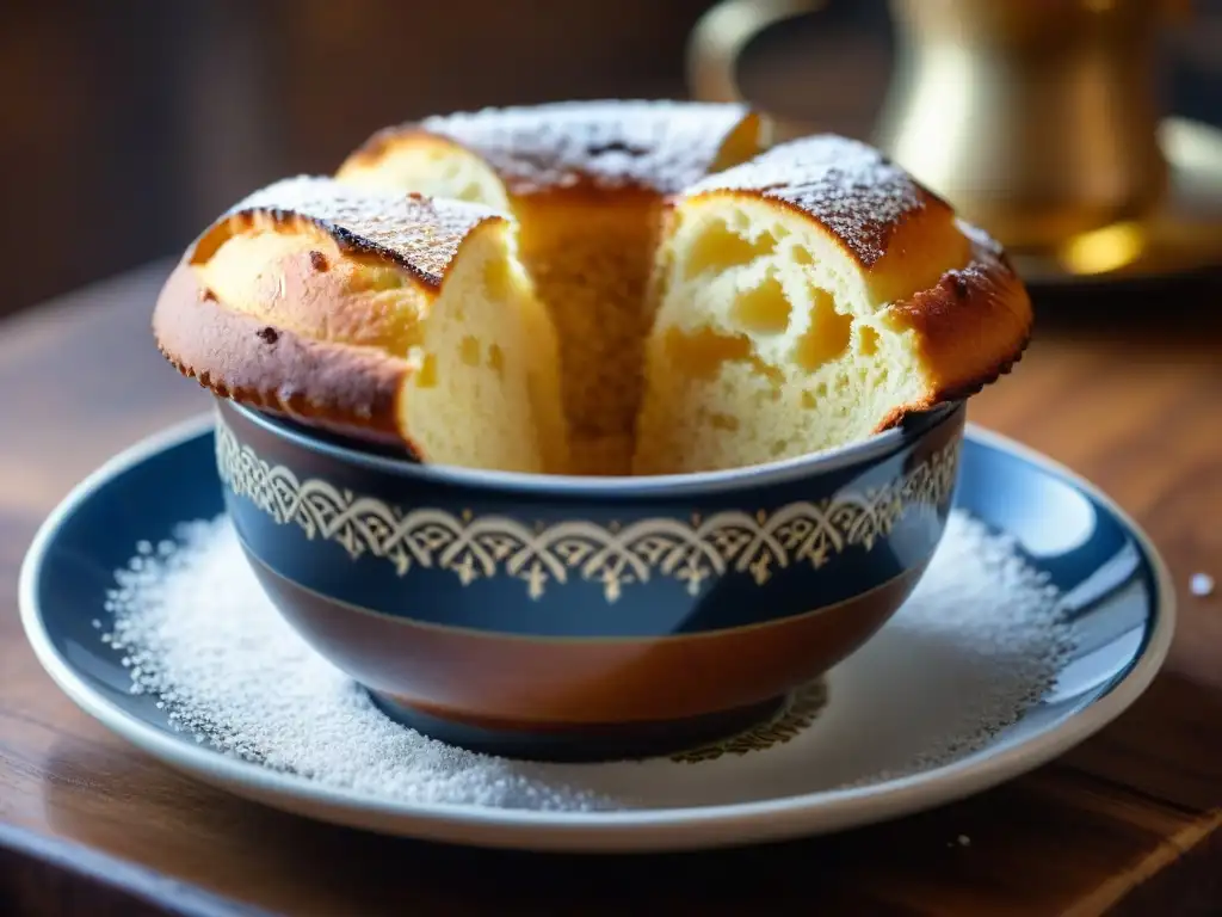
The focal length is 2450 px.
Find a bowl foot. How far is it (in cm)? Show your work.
Position in the image: (581, 734)
Edge pixels: (380, 709), (783, 706)
Span in pixels = √((783 − 380)² + (709 − 706)²) = 403 px
Real span ≈ 6.3 cm
Distance from the camera = focal length × real span ÷ span in pixels = 2450 × 6.3 ÷ 403 = 38.3 cm
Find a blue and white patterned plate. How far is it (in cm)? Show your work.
Position in the image: (740, 785)
Edge pixels: (38, 657), (1141, 682)
Span in pixels = √((1141 − 38)² + (682 − 657)²) = 1103 px
Real span ≈ 17.9 cm
Distance from the camera = focal length × real span ÷ span in pixels = 2450 × 17.9 ÷ 1103 = 39.8 cm
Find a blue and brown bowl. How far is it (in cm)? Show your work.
Position in the image: (582, 578)
Edge pixels: (259, 578), (913, 578)
Span in pixels = 913 − 259 = 654 px
Real span ≈ 9.9 cm
Distance from the camera = focal length × real span ÷ span in pixels = 2450 × 9.9 ÷ 654 = 37.1 cm
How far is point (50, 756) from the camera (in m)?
0.389
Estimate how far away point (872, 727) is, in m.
0.394
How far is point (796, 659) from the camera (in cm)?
38.2
